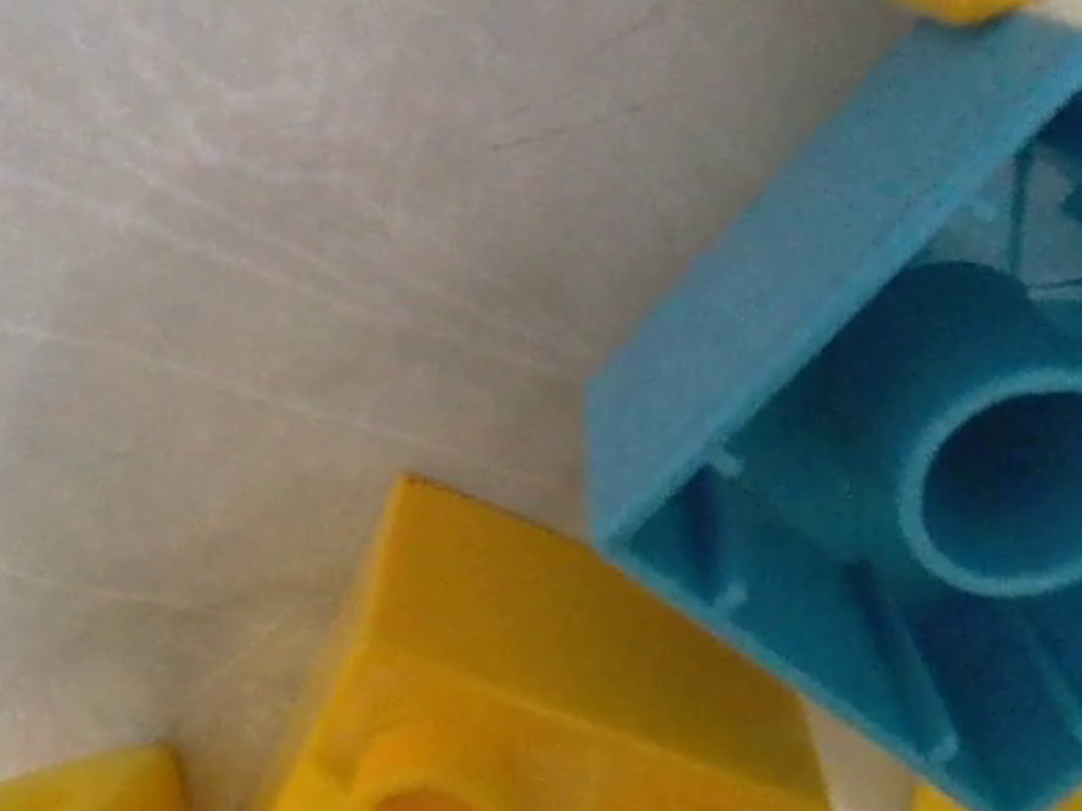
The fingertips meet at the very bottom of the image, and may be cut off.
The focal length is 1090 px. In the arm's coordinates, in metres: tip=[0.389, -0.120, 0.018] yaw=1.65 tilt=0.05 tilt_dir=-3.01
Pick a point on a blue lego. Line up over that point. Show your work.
Blue lego: at (1008, 430)
Spot straight below the gripper: (549, 802)
Error right in the picture ≈ 0.025 m
Error up in the picture ≈ 0.043 m
Picture right, in the arm's axes = (cos(yaw), sin(yaw)) = (cos(1.65), sin(1.65)) = (-0.079, 0.997)
Picture up, in the arm's axes = (-sin(yaw), cos(yaw)) = (-0.997, -0.079)
Move = error right * picture right + error up * picture up = 0.025 * (-0.079, 0.997) + 0.043 * (-0.997, -0.079) = (-0.045, 0.022) m
Goal = tip + move = (0.389, -0.120) + (-0.045, 0.022) = (0.344, -0.098) m
Distance to move = sqrt((-0.045)^2 + 0.022^2) = 0.050 m
Already lined up (within 0.02 m)? 0.050 >= 0.02, so no
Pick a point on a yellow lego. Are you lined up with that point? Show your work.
Yellow lego: at (546, 795)
Spot straight below the gripper: (549, 802)
Error right in the picture ≈ 0.000 m
Error up in the picture ≈ 0.020 m
Picture right, in the arm's axes = (cos(yaw), sin(yaw)) = (cos(1.65), sin(1.65)) = (-0.079, 0.997)
Picture up, in the arm's axes = (-sin(yaw), cos(yaw)) = (-0.997, -0.079)
Move = error right * picture right + error up * picture up = 0.000 * (-0.079, 0.997) + 0.020 * (-0.997, -0.079) = (-0.020, -0.002) m
Goal = tip + move = (0.389, -0.120) + (-0.020, -0.002) = (0.369, -0.122) m
Distance to move = sqrt((-0.020)^2 + (-0.002)^2) = 0.02010 m
Lined up (within 0.02 m)? 0.02010 >= 0.02, so no
